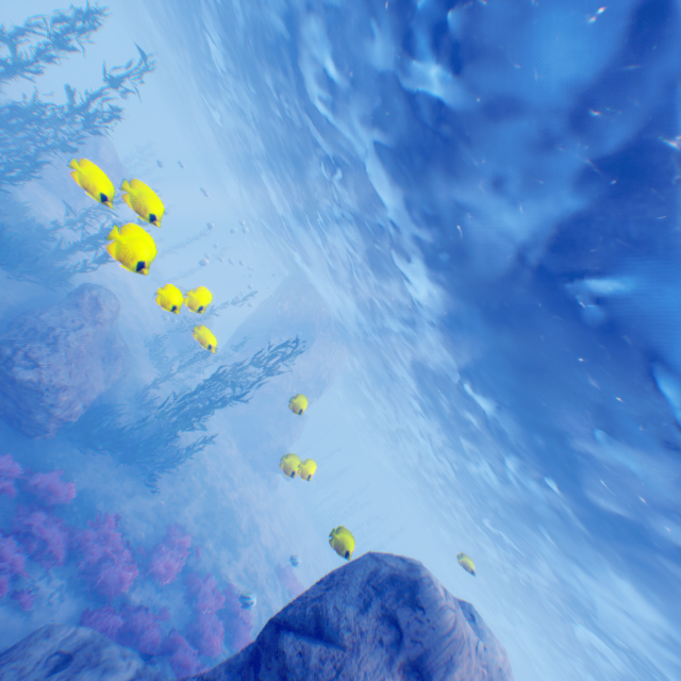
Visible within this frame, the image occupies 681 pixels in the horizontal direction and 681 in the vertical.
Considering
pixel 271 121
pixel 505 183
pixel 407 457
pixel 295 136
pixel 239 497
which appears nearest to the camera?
pixel 505 183

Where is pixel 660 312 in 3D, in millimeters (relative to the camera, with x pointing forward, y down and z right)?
(6574, -544, 6174)

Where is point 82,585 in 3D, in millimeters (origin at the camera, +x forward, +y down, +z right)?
(9219, 6640, -6986)

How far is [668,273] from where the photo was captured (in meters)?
6.10

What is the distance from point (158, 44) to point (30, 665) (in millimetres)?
45537

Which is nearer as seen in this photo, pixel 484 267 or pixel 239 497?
pixel 484 267

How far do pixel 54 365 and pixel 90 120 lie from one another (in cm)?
950

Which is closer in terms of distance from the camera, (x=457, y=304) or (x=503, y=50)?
(x=503, y=50)

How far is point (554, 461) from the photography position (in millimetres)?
12539

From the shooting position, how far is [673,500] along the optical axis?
8.79m

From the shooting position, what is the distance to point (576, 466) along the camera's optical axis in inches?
456

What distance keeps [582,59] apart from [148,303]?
2960cm

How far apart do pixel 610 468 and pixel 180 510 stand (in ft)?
53.3

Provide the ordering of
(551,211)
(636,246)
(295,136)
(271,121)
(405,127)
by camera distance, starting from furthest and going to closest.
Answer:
1. (271,121)
2. (295,136)
3. (405,127)
4. (551,211)
5. (636,246)

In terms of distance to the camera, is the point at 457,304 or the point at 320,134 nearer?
the point at 457,304

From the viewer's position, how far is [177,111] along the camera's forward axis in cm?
4547

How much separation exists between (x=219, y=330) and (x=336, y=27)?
2640 inches

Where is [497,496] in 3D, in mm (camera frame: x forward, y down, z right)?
(19688, 9013, 9075)

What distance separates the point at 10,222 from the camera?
45.8 feet

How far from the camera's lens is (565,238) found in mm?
7441

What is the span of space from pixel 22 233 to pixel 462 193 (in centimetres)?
1658

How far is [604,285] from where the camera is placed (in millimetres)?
7246

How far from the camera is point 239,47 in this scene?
1683cm
